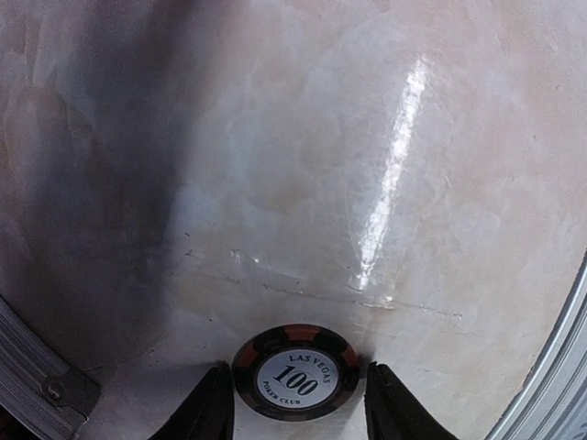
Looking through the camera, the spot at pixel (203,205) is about 3.3 inches away.
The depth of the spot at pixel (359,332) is 3.7 inches.
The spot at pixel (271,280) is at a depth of 3.5 inches.
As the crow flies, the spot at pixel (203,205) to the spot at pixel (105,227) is 1.2 inches.
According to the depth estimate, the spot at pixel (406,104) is 3.2 inches from the camera.
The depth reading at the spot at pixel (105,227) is 3.2 inches.
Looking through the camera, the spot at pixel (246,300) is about 3.5 inches away.
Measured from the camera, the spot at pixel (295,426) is 4.0 inches away.
